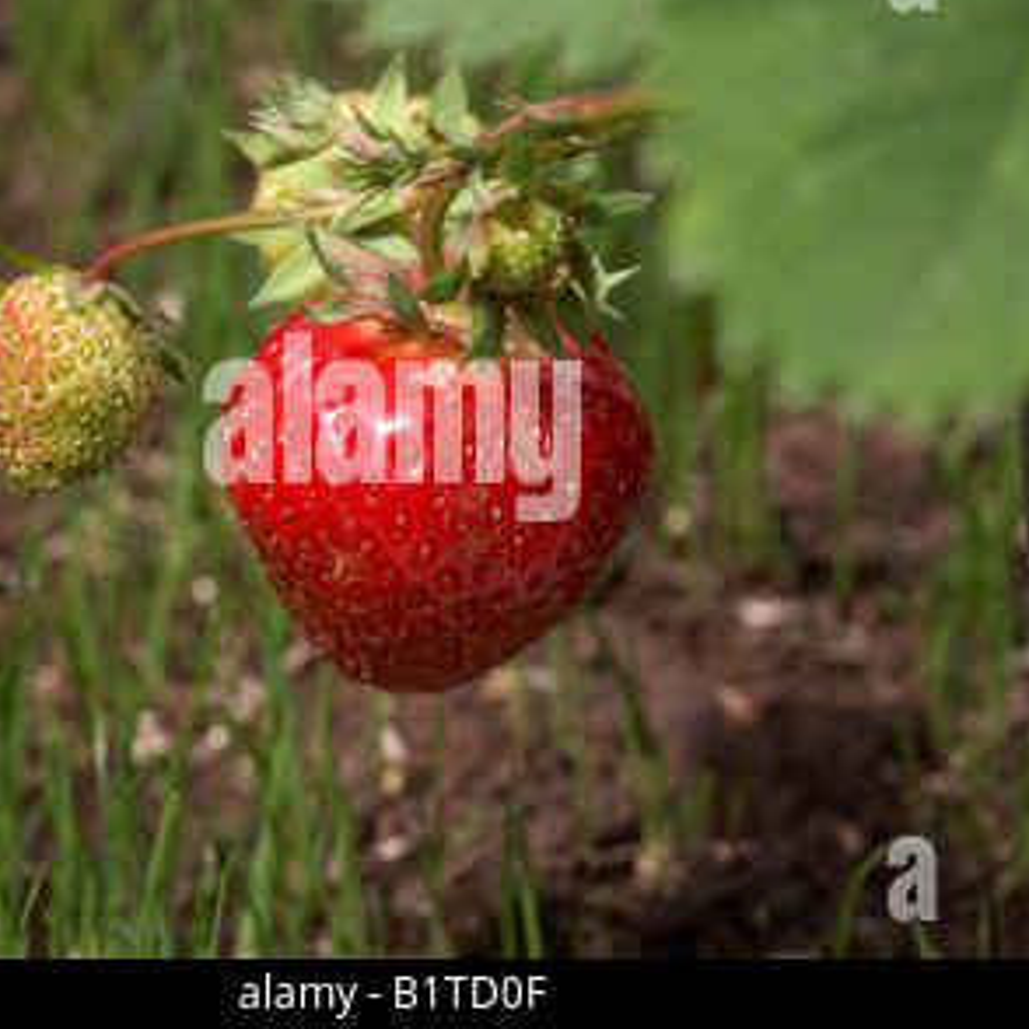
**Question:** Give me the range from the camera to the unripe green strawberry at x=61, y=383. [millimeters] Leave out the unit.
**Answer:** 328

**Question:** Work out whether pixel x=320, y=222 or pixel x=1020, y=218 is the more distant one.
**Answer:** pixel x=320, y=222

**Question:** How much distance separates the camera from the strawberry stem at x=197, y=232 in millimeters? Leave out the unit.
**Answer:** 320

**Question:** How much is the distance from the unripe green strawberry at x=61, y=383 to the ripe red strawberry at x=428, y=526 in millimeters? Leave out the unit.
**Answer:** 37

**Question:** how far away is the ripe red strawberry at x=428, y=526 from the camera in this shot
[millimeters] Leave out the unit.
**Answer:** 338

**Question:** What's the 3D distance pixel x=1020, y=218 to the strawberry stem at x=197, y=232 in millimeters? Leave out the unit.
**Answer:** 94

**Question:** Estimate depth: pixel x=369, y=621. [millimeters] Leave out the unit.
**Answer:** 345

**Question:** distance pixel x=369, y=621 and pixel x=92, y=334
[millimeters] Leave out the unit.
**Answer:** 40

